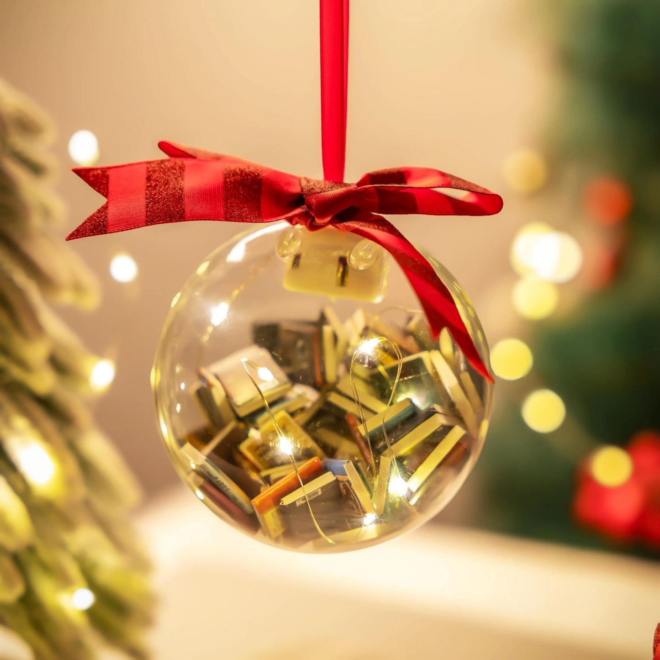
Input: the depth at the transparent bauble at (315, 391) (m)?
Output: ~0.259 metres
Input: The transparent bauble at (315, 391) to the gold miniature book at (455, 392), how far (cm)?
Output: ~4.3 centimetres
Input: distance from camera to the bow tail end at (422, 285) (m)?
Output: ~0.259 metres
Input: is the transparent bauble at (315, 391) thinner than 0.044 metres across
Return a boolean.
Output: false
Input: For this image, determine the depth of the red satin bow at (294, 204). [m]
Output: ~0.279 metres
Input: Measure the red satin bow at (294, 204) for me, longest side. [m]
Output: ~0.125 metres
